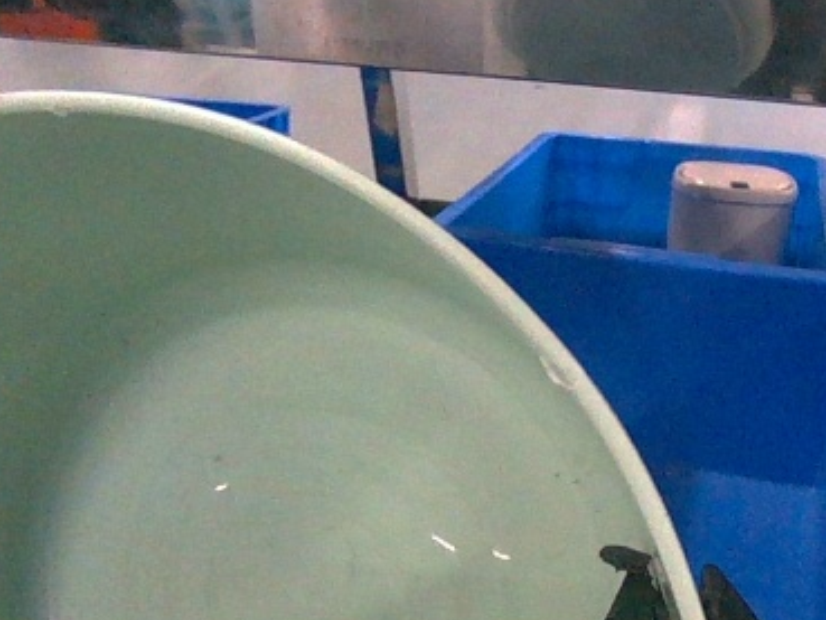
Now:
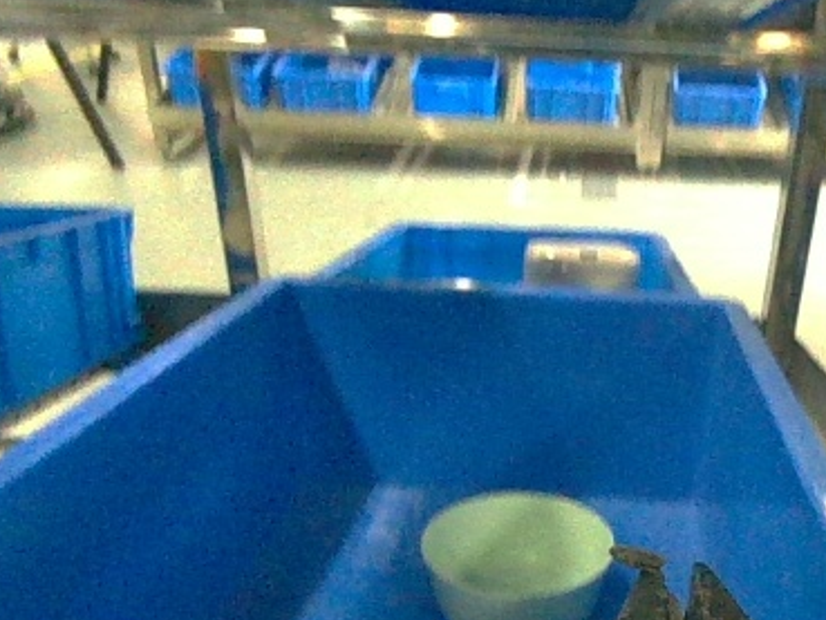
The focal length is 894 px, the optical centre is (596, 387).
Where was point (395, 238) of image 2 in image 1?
[539, 150]
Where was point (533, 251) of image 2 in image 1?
[683, 173]
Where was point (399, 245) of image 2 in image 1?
[543, 157]
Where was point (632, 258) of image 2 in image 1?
[788, 186]
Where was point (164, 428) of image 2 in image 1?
hidden
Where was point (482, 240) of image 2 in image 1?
[631, 154]
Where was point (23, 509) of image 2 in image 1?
hidden
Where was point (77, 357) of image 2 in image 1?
hidden
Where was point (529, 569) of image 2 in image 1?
hidden
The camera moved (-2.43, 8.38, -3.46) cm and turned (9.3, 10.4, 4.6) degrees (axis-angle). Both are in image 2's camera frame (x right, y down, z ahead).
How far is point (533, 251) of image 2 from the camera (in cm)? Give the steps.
Match in image 1: (683, 173)
Lens distortion: small
With the camera's turn undone = (683, 173) rotated by (-9.3, -10.4, -4.6) degrees = (509, 322)
Parallax in y = 322 - 251 = 71 px
Pixels from centre = 322 - 387 = -65 px
Depth = (focal length * move down - pixels from centre * move ahead) / parallax = (894 * 8.38 - (-65) * (-3.46)) / 71 = (7491.72 - 224.9) / 71 = 7266.82 / 71 = 102.3 cm
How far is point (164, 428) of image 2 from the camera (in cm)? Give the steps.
Match in image 1: hidden, so can't triangulate
Estimated depth ~ 47.2 cm
